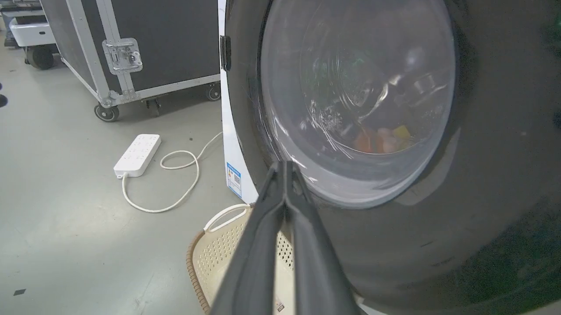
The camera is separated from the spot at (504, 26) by 15.7 cm.
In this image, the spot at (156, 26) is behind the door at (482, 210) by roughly 64.9 cm.
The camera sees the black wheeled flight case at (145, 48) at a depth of 86.0 cm.
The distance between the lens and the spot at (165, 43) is 90.7 cm.
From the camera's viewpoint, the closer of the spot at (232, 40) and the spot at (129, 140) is the spot at (232, 40).
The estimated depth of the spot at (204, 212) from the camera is 66.7 cm.
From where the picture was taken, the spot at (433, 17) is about 21.9 cm away.
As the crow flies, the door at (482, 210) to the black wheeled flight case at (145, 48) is 111.1 cm.
